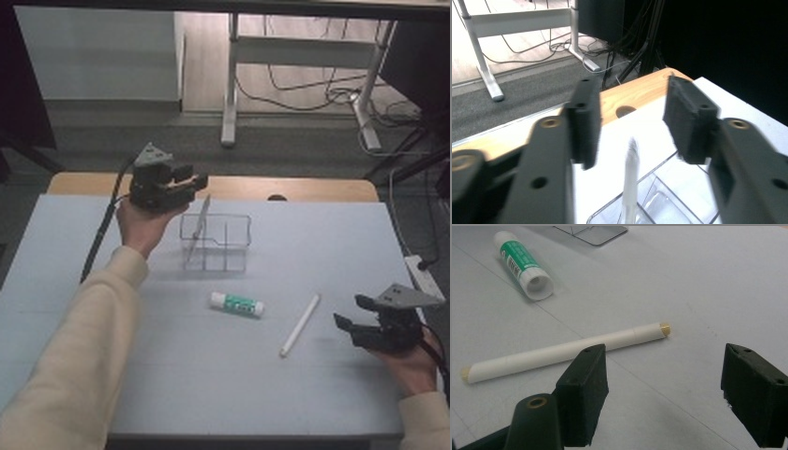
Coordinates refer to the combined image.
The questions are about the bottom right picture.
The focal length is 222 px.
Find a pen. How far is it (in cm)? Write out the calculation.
Pixel: (564, 351)
Endpoints: (462, 375), (670, 327)
Apparent size = sqrt((670 - 462)^2 + (375 - 327)^2) = 213 px
True size ≈ 14.6 cm
Distance from the camera = focal length * true size / apparent size = 222 * 14.6 / 213 = 15.2 cm
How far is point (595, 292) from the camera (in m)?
0.21
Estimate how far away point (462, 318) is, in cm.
18.9
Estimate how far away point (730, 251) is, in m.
0.26
